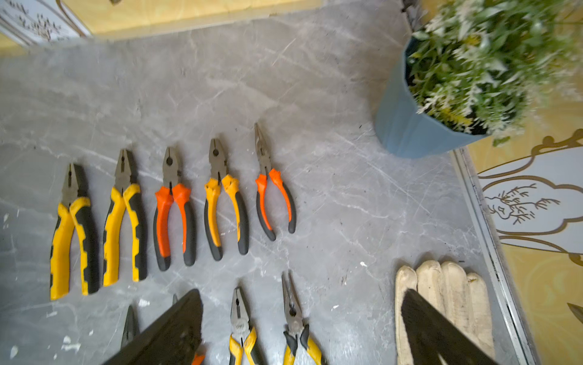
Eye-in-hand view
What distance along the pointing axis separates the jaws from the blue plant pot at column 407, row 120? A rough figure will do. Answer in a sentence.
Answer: The axial distance from the jaws to the blue plant pot at column 407, row 120 is 18 cm.
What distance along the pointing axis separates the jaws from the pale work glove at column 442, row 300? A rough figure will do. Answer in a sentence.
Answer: The axial distance from the jaws to the pale work glove at column 442, row 300 is 13 cm.
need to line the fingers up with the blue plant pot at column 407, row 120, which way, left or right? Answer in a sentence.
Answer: With the gripper as reference, the blue plant pot at column 407, row 120 sits to the right.
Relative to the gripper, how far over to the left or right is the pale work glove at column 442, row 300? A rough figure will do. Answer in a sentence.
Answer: The sideways correction needed to align the end effector with the pale work glove at column 442, row 300 is 20 cm to the right.
